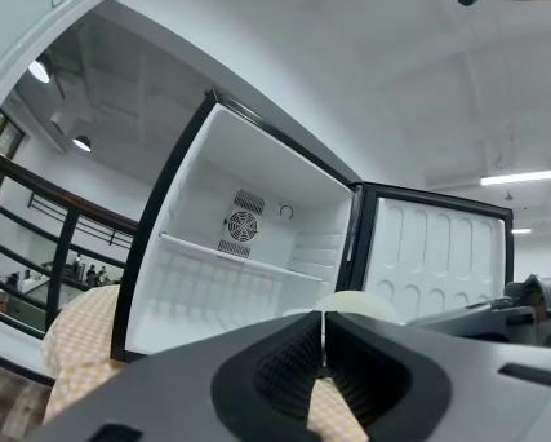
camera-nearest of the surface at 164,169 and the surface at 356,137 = The surface at 164,169.
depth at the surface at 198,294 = 47.9 cm.
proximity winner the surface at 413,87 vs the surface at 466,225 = The surface at 466,225.
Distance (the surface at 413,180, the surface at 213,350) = 411.2 cm.
